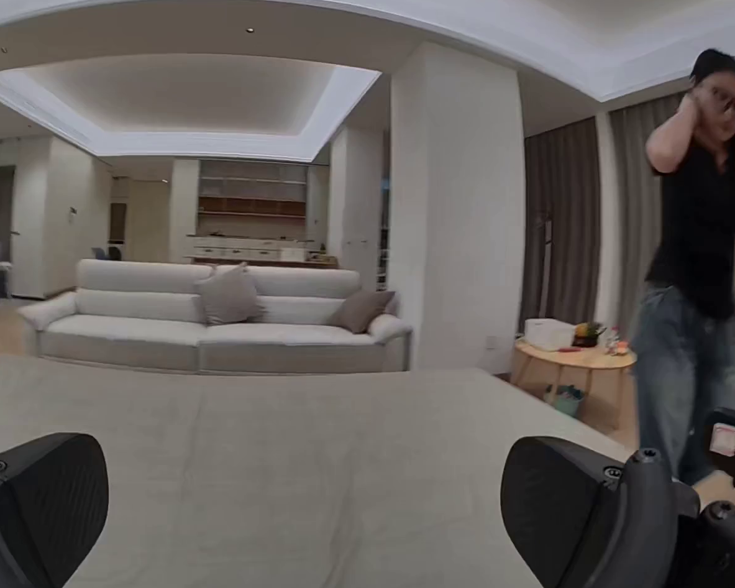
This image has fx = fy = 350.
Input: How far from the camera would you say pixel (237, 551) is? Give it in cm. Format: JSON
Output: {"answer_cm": 43.5}
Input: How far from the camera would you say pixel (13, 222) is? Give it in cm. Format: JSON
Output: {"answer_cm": 309.4}
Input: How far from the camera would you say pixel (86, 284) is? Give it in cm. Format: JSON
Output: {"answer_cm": 214.5}
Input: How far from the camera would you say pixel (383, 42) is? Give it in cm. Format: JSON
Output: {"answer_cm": 200.1}
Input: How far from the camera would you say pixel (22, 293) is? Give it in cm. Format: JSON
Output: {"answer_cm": 327.0}
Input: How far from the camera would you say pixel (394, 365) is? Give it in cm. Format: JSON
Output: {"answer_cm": 229.3}
